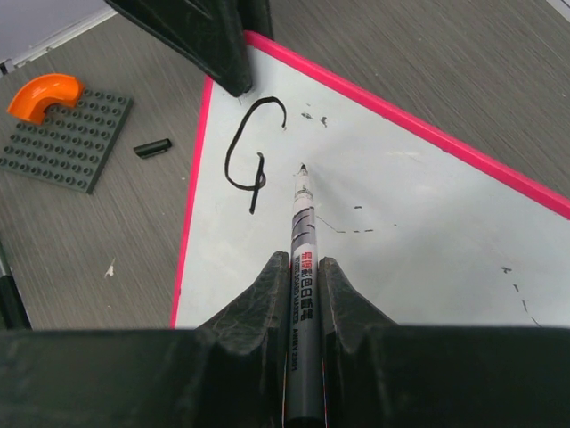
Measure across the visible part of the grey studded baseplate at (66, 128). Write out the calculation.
Actual size ≈ 12.1 cm
Edges: (42, 180), (85, 89)
Size in the image = sqrt((85 - 42)^2 + (180 - 89)^2) = 101 px
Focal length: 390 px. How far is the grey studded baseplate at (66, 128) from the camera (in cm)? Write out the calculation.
Distance from the camera = focal length * actual size / size in the image = 390 * 12.1 / 101 = 46.7 cm
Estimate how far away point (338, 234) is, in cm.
20.9
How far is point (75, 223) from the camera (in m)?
0.436
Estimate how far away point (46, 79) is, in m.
0.459
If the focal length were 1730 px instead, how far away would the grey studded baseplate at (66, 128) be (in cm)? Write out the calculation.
Distance from the camera = focal length * actual size / size in the image = 1730 * 12.1 / 101 = 207.3 cm
